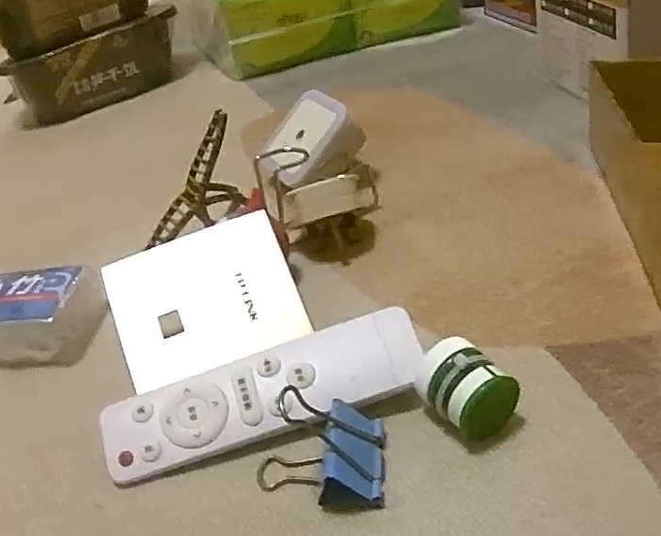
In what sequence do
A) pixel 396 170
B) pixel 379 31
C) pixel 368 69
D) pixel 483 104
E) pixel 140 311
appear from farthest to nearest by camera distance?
1. pixel 379 31
2. pixel 368 69
3. pixel 483 104
4. pixel 396 170
5. pixel 140 311

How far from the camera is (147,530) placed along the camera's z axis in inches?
10.21

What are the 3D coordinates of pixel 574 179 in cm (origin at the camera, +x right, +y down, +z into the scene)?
(15.5, -6.1, 43.1)

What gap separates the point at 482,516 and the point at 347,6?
1.915 feet

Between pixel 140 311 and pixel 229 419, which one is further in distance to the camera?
pixel 140 311

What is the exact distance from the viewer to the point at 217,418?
286 mm

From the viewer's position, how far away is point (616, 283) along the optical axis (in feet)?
1.10

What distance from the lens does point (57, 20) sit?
0.68 meters

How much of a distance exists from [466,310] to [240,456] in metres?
0.13

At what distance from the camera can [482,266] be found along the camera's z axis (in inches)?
14.41

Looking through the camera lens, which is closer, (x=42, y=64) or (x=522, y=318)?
(x=522, y=318)

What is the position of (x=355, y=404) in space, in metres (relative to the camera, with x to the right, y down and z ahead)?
(0.010, 0.056, 0.284)

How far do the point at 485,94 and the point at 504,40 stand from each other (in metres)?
0.16

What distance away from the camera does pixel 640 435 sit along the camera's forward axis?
255 millimetres

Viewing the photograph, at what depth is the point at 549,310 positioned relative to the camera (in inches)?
12.89

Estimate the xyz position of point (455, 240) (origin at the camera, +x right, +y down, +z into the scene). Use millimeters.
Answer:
(69, -16, 389)

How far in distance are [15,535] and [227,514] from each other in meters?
0.10

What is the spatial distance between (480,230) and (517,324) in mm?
86

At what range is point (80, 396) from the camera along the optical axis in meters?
0.34

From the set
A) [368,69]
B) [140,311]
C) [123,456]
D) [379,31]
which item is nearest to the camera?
[123,456]

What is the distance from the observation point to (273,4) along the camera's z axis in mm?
666

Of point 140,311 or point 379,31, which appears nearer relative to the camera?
point 140,311

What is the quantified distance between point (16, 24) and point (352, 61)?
359mm
